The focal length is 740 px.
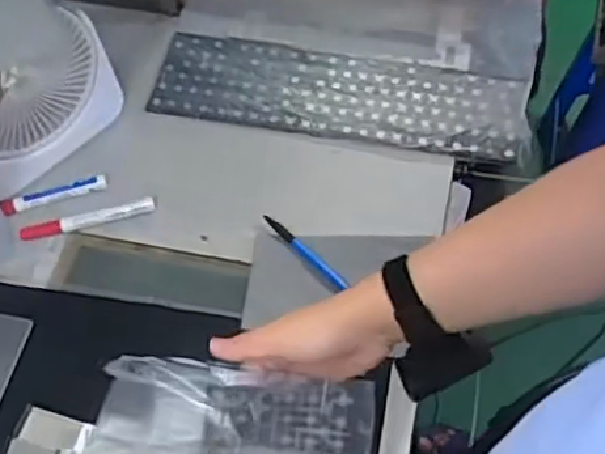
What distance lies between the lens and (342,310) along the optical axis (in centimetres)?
55.1

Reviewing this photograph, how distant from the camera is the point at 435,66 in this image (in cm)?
92.3

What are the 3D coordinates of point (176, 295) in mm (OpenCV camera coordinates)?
(-129, 69, 759)

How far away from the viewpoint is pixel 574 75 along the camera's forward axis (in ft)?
6.204

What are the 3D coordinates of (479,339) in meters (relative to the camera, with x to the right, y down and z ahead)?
(0.138, 0.088, 0.578)

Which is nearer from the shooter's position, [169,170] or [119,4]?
[169,170]

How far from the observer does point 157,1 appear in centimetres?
98.5

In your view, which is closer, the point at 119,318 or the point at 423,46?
the point at 119,318

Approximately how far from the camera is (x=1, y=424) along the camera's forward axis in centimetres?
68.1

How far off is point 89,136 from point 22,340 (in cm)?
25.8

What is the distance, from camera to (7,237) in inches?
31.20

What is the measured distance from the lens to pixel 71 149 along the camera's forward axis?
0.841m

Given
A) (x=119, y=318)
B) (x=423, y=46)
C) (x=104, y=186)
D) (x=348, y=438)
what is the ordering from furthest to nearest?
(x=423, y=46), (x=104, y=186), (x=119, y=318), (x=348, y=438)

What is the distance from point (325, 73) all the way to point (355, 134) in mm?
102

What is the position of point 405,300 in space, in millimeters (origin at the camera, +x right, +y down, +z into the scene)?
(79, 57, 572)

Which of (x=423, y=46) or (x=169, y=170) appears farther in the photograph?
(x=423, y=46)

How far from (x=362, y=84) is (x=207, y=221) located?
0.263 m

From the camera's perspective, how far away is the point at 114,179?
0.826 metres

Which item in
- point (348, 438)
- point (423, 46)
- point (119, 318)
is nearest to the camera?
point (348, 438)

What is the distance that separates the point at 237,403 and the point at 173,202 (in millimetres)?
294

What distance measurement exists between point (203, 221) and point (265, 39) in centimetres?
27.9

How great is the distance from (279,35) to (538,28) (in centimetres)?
33.0

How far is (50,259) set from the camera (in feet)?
2.571
